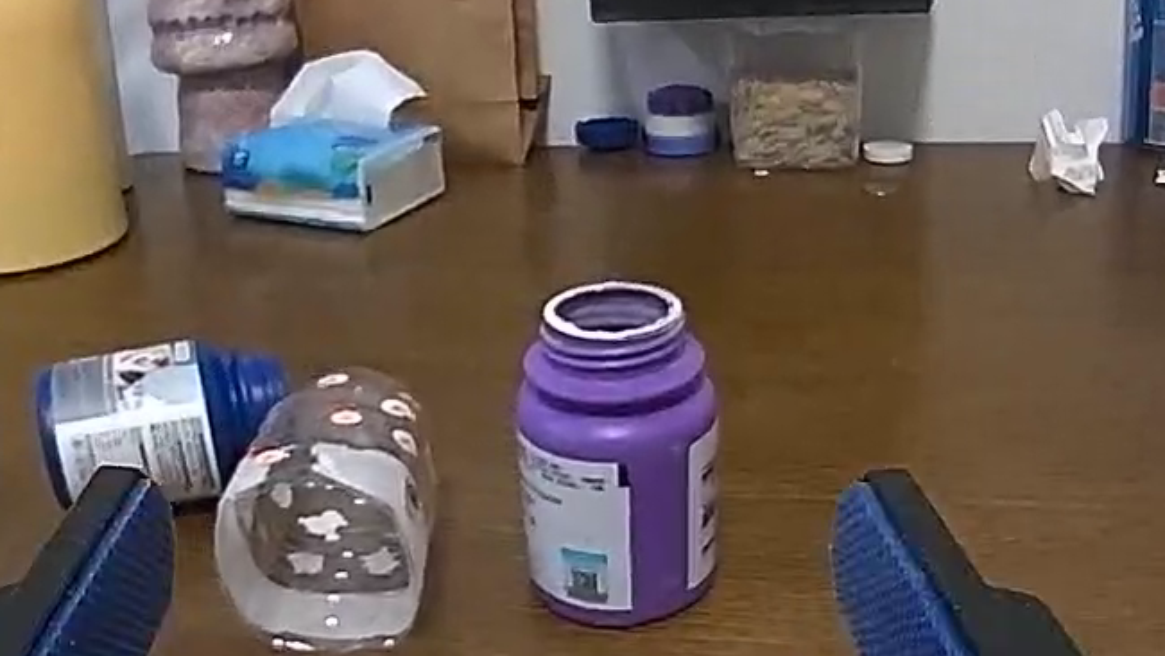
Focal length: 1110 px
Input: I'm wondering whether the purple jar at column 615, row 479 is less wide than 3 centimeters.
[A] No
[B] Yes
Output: A
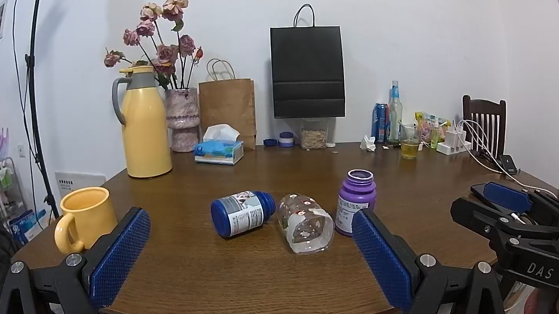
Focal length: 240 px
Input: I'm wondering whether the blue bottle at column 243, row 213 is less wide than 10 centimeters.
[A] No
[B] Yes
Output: B
